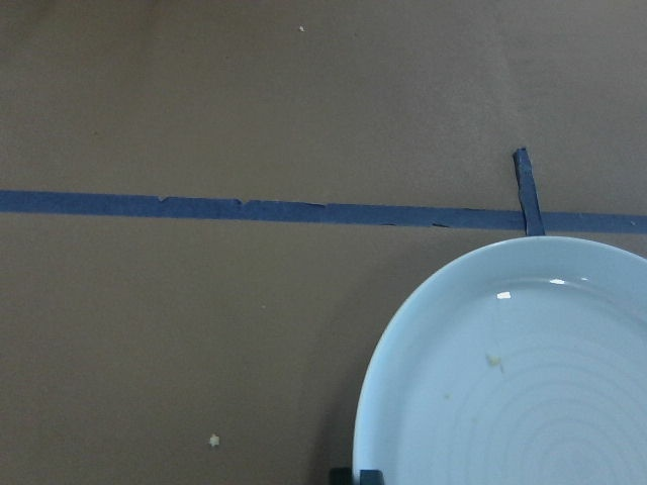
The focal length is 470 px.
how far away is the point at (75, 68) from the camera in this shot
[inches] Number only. 8.5
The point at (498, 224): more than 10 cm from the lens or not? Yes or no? yes
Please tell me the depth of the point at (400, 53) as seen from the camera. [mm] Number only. 251
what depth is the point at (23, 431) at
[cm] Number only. 16.1
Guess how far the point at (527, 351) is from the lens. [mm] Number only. 192
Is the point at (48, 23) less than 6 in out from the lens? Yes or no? no
